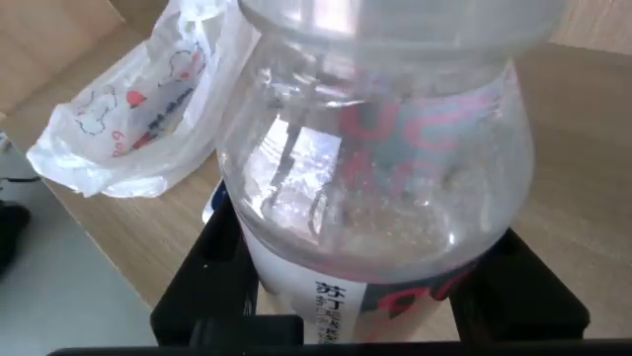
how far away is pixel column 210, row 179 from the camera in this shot about 39.3 centimeters
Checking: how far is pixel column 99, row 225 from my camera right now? about 40.5 centimeters
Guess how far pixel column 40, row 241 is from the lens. about 142.6 centimeters
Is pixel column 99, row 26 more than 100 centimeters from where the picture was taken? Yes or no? no
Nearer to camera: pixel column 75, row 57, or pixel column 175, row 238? pixel column 175, row 238
